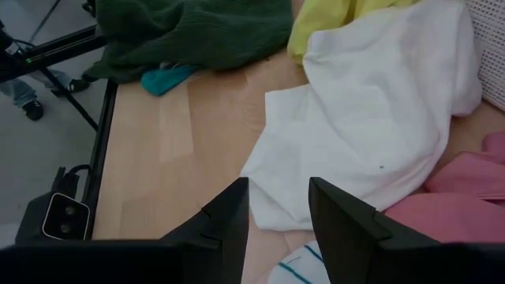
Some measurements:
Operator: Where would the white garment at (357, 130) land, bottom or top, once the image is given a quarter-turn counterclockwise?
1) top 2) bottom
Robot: 1) top
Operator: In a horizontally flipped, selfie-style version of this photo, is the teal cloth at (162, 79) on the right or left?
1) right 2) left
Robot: 1) right
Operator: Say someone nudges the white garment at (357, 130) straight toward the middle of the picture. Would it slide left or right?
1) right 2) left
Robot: 2) left
